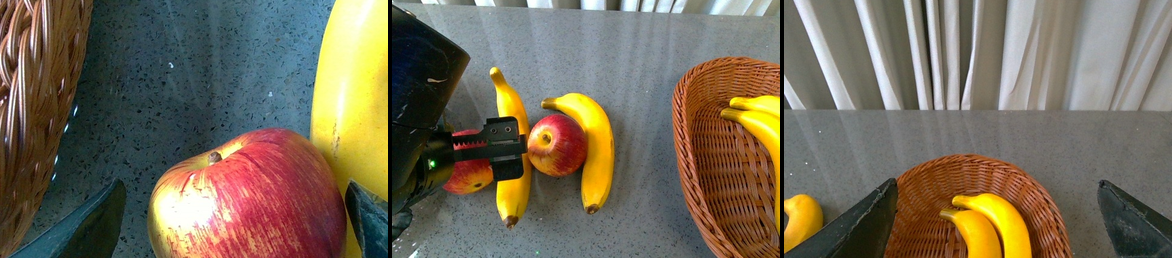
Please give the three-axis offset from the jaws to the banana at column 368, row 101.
58 millimetres right, 24 millimetres up and 26 millimetres forward to get there.
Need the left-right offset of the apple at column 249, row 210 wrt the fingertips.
That's 3 millimetres right.
